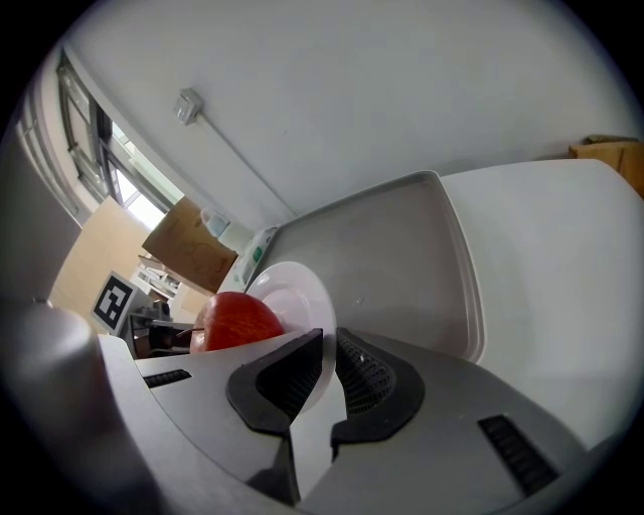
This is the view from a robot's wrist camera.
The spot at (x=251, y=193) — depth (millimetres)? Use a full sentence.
Looking through the camera, the spot at (x=251, y=193) is about 501 mm away.
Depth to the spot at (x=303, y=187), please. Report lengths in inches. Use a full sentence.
Measured from the camera, the spot at (x=303, y=187) is 17.9 in away.
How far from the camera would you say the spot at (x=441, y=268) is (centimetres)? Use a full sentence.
The camera sees the spot at (x=441, y=268) at a depth of 13.4 cm.
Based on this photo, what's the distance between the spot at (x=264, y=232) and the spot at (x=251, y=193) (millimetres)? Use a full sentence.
The Euclidean distance from the spot at (x=264, y=232) to the spot at (x=251, y=193) measures 223 mm.
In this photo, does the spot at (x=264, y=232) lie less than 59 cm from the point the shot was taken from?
yes
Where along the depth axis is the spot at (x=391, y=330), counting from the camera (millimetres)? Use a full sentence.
The spot at (x=391, y=330) lies at roughly 133 mm from the camera.
